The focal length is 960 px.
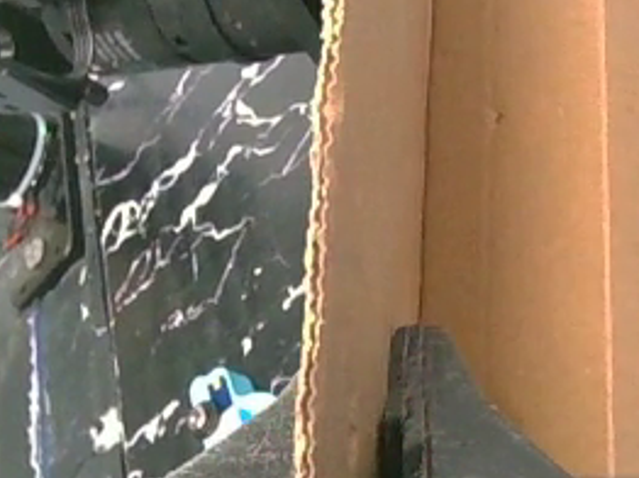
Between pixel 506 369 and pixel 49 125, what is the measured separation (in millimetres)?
511

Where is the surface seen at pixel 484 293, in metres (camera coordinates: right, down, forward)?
(0.033, 0.011, 0.187)

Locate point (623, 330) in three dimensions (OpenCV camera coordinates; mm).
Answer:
(58, 17, 177)

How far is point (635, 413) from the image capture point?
177 mm

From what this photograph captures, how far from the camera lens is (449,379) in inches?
4.37

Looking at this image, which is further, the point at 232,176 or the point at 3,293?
the point at 3,293

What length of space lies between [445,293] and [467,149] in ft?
0.100

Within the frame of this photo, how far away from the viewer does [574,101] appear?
186mm

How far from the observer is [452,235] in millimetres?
195

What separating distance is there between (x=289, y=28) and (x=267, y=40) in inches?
0.71

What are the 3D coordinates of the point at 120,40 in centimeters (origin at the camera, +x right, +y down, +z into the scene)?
(-6.8, -6.9, 34.2)

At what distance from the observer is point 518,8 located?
0.201 metres

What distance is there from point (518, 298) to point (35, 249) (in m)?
0.477

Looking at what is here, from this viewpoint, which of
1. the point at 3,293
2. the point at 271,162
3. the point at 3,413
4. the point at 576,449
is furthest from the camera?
the point at 3,293

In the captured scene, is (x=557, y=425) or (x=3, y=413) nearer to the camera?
(x=557, y=425)

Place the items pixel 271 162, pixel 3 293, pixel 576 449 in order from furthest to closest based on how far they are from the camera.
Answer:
pixel 3 293 → pixel 271 162 → pixel 576 449

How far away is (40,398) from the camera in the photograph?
561mm

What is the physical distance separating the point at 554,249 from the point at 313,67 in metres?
0.292

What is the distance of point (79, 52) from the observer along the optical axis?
35.5 cm

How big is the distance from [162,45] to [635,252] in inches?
8.02

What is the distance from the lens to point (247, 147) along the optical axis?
478 millimetres

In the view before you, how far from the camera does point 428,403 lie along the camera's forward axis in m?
0.101

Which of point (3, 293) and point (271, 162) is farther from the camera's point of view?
point (3, 293)
